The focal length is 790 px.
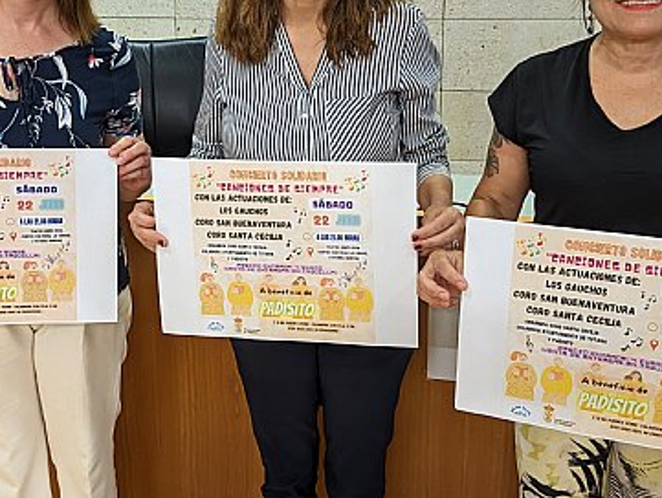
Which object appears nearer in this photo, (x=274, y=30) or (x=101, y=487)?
(x=274, y=30)

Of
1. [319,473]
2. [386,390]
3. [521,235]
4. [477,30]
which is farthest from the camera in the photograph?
[477,30]

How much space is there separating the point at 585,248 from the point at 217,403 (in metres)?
0.90

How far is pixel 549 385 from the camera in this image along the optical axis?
4.03 feet

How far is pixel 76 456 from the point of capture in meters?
1.57

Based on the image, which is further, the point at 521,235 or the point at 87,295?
the point at 87,295

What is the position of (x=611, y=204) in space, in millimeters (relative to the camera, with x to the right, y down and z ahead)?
(397, -65, 1128)

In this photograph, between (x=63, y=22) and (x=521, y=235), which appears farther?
(x=63, y=22)

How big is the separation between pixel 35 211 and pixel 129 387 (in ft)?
1.75

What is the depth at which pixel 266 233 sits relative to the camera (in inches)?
51.1

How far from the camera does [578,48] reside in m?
1.17

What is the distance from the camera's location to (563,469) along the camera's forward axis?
1.28 metres

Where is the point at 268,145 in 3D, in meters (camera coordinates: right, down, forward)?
(-0.10, -0.17, 1.30)

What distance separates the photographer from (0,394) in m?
1.49

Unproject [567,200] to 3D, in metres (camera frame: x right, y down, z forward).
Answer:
(0.35, -0.07, 1.16)

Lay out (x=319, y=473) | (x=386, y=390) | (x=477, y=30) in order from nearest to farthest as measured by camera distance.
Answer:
(x=386, y=390)
(x=319, y=473)
(x=477, y=30)

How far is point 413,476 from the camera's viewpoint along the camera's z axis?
1.67 metres

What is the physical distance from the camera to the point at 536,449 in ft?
4.26

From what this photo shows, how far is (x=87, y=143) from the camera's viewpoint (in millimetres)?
1389

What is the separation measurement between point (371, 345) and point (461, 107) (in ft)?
8.05

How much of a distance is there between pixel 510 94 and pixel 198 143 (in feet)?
1.79

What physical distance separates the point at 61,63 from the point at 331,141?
1.66 feet

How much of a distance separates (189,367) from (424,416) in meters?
0.50
